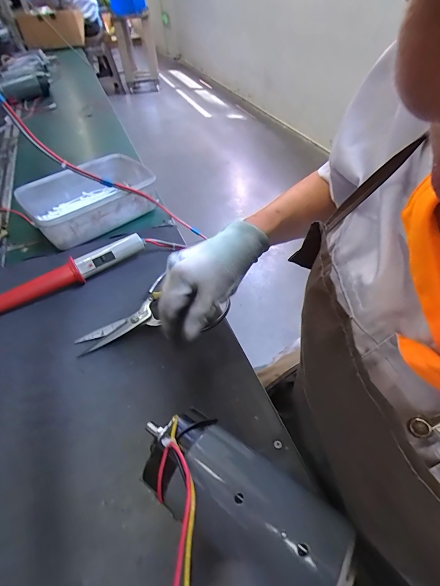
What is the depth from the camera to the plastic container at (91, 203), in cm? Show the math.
Opposite edges: (32, 221), (154, 175)
True span parallel to the image plane ~ 24.9 cm
Span in pixels = sqrt((154 - 32)**2 + (221 - 175)**2) = 130 px
Focal length ~ 310 px
Distance from the camera = focal length * true span / span in pixels = 310 * 24.9 / 130 = 59.4 cm
